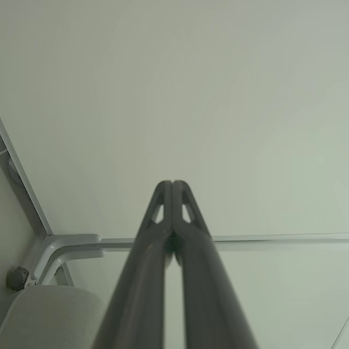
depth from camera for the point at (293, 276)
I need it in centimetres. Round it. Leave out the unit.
96

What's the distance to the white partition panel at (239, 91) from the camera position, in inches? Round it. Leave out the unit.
24

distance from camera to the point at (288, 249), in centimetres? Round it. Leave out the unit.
88

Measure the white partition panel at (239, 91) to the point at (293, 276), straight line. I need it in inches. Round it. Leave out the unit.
29

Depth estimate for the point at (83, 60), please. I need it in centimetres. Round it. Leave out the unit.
57

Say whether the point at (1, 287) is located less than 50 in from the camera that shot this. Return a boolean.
True

